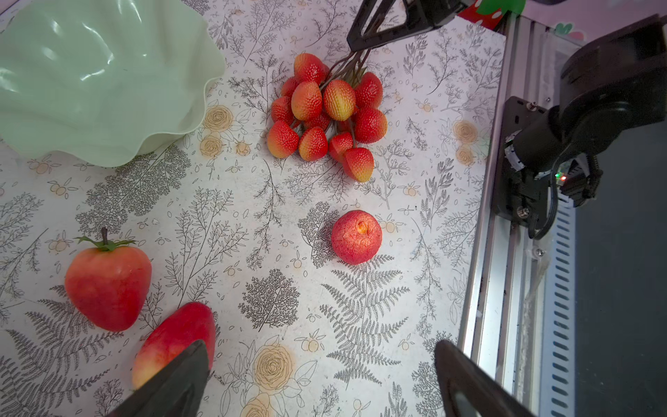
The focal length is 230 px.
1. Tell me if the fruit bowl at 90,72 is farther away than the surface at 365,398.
Yes.
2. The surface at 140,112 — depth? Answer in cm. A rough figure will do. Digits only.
30
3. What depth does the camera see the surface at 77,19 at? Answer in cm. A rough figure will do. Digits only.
26
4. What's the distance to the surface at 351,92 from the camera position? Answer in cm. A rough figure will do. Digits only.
27
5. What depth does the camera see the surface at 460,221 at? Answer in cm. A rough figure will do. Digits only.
30
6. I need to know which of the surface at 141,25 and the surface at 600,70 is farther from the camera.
surface at 141,25
